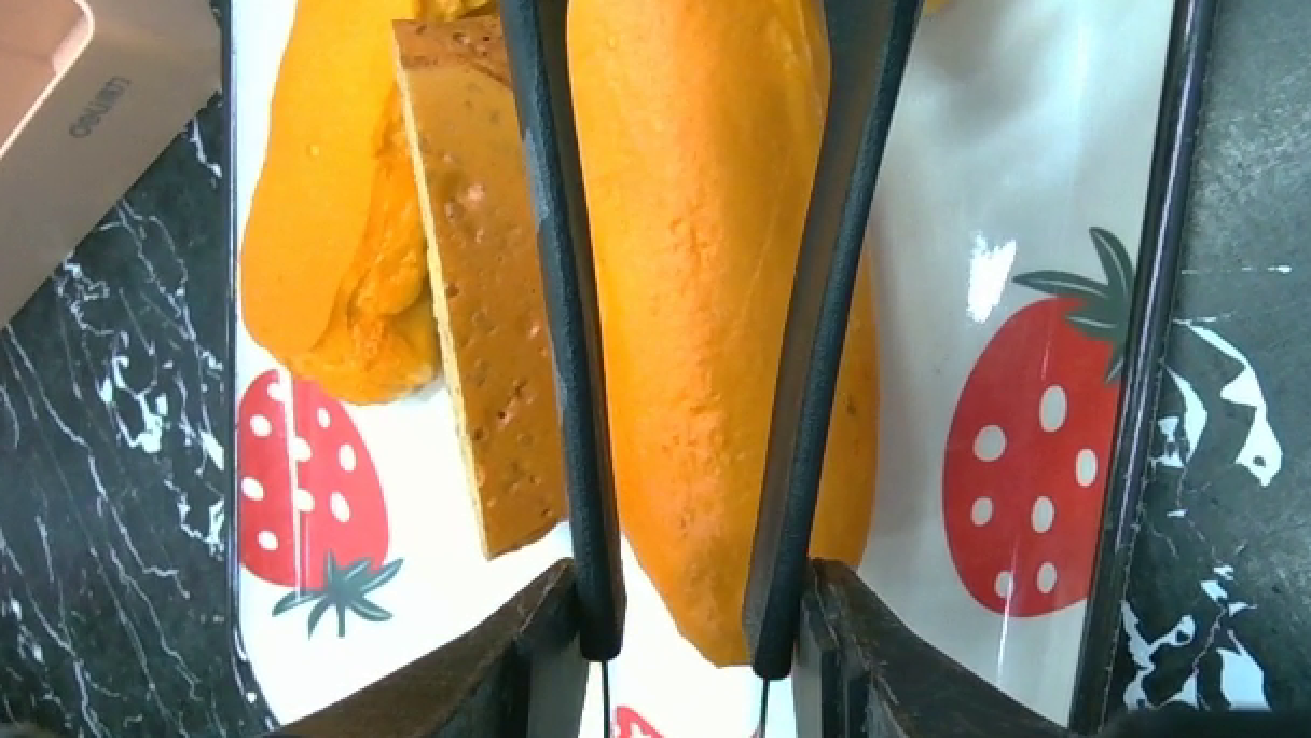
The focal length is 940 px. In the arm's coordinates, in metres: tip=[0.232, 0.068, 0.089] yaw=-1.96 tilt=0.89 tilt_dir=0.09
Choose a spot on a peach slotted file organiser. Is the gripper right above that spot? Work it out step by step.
Peach slotted file organiser: at (33, 50)
Where the gripper would land: (772, 547)
Error right in the image: about -0.306 m
Error up in the image: about 0.142 m
Image right, in the arm's axes = (cos(yaw), sin(yaw)) = (cos(-1.96), sin(-1.96)) = (-0.379, -0.925)
Image up, in the arm's axes = (-sin(yaw), cos(yaw)) = (0.925, -0.379)
Move = error right * image right + error up * image up = -0.306 * (-0.379, -0.925) + 0.142 * (0.925, -0.379) = (0.247, 0.229) m
Target = tip + move = (0.232, 0.068) + (0.247, 0.229) = (0.479, 0.297) m
Distance to move = sqrt(0.247^2 + 0.229^2) = 0.337 m
Lined up (within 0.02 m)? 0.337 >= 0.02, so no
